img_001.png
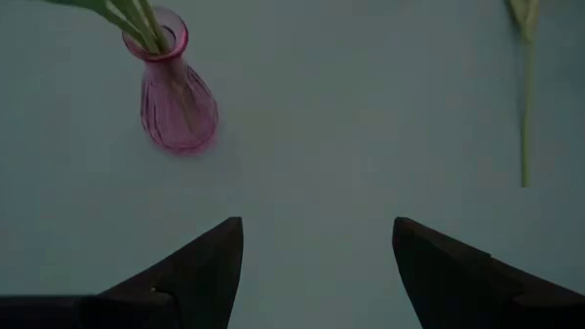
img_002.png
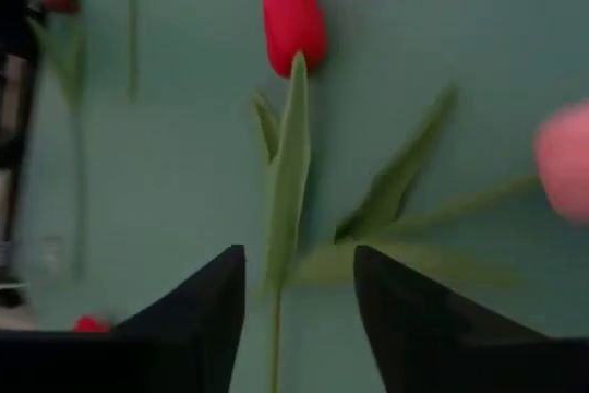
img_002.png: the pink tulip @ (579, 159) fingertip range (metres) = 0.085
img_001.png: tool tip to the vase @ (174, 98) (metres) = 0.164
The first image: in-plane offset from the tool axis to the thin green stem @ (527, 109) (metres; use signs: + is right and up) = 0.295, 0.001
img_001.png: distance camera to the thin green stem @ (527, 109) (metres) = 0.404
